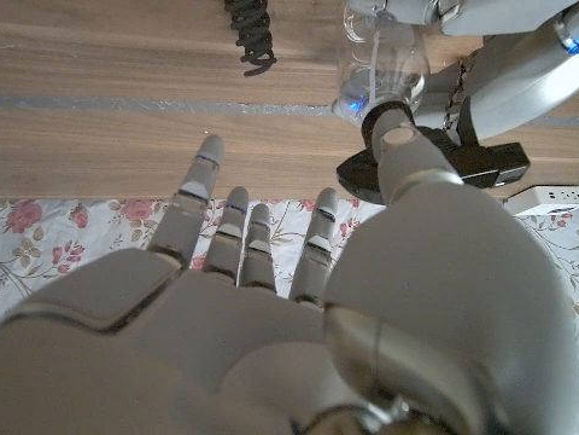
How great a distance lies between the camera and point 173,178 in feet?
1.59

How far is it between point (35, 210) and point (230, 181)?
1.286 ft

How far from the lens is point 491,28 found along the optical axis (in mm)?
150

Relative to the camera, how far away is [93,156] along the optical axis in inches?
16.19

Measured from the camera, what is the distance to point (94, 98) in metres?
0.32

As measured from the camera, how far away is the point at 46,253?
0.51m

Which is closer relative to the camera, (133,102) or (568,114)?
(133,102)

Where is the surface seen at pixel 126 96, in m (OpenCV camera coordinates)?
(-0.190, -0.130, 0.316)

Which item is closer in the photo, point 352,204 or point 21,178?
point 21,178

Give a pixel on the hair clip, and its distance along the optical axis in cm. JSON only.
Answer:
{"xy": [247, 29], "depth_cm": 21.6}

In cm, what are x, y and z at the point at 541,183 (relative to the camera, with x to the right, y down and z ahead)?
(58.0, -7.2, 62.3)

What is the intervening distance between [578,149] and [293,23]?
58.1 centimetres

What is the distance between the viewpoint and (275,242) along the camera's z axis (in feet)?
1.91

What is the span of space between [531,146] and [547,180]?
21.2 centimetres

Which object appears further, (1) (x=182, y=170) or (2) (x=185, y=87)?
(1) (x=182, y=170)

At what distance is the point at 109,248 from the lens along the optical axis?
1.747ft

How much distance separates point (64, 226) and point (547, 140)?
0.90m

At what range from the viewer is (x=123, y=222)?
0.55m

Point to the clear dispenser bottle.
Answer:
[372,70]
